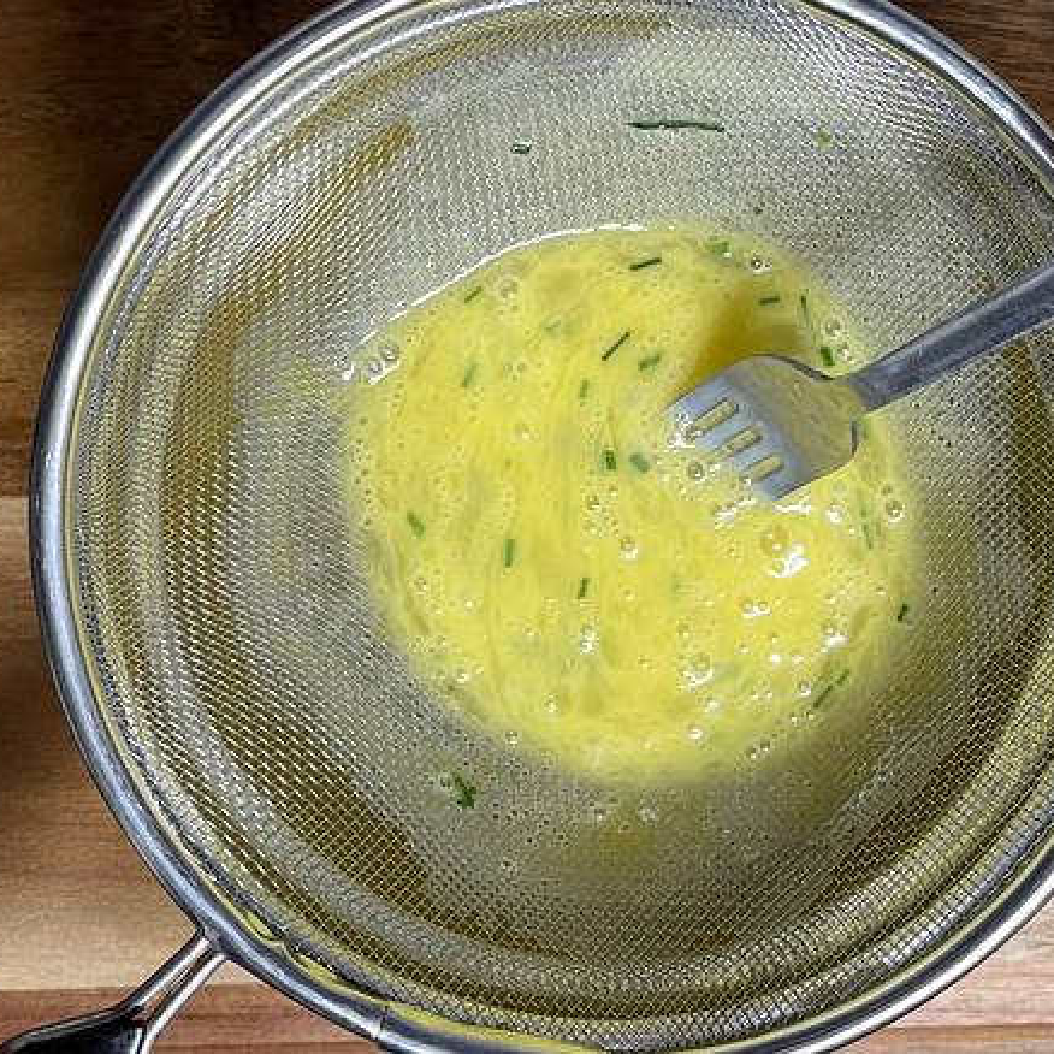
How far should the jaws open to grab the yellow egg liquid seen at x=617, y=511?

The yellow egg liquid seen at x=617, y=511: about 0.111 metres.

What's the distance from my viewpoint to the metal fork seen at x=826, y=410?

I'd estimate 0.356 metres.

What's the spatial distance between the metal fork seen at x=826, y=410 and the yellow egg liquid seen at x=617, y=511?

I'd say 0.048 metres.

